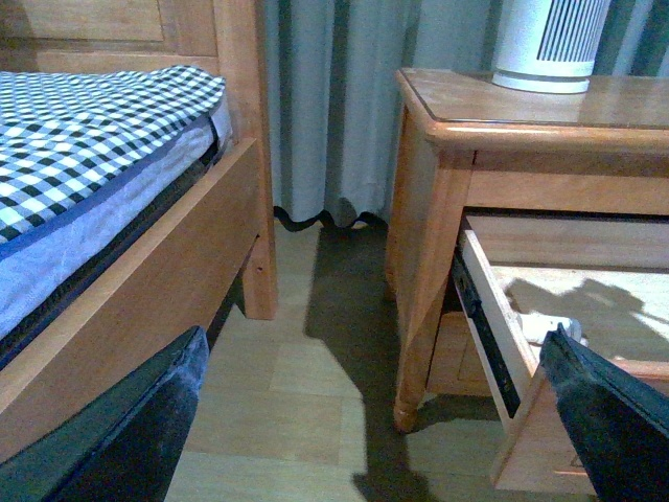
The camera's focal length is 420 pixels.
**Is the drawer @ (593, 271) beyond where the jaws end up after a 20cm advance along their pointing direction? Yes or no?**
yes

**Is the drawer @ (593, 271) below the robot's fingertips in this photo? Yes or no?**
No.

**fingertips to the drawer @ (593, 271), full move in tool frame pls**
You'd move 27.4cm right, 16.9cm down and 30.4cm forward.

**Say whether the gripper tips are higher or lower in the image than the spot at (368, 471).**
In the image, the gripper tips appear higher than the spot at (368, 471).

